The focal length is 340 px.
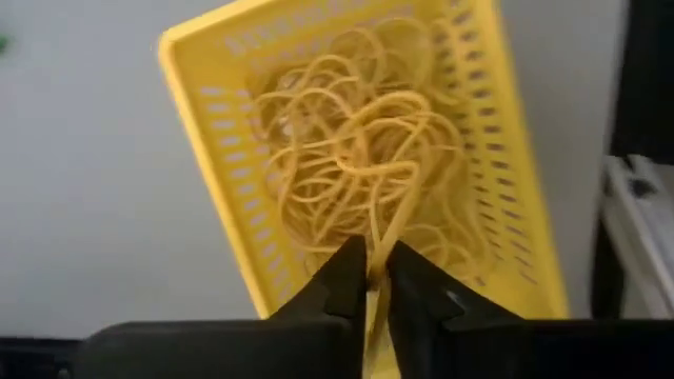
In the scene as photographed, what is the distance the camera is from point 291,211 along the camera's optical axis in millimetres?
157

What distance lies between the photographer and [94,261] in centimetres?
20.5

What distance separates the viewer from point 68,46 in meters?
0.180

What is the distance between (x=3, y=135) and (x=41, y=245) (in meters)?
0.067

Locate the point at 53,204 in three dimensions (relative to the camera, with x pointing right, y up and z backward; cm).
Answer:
(-17.0, -0.7, -20.0)

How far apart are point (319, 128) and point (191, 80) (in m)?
0.055

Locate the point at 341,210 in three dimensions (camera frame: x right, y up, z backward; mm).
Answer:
(1, -7, -153)

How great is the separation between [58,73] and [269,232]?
0.151m

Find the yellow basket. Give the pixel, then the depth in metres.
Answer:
(348,158), 0.147 metres

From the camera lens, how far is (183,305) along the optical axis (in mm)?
205

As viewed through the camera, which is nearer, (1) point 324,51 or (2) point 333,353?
(2) point 333,353

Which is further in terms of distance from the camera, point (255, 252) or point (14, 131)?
point (14, 131)

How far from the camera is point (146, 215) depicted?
195mm

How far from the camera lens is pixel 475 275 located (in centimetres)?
16.8

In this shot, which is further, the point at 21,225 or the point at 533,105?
the point at 21,225

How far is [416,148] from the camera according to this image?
145mm

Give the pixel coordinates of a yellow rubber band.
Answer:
(380, 237)

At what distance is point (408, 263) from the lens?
8.3cm

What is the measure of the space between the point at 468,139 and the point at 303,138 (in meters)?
0.073
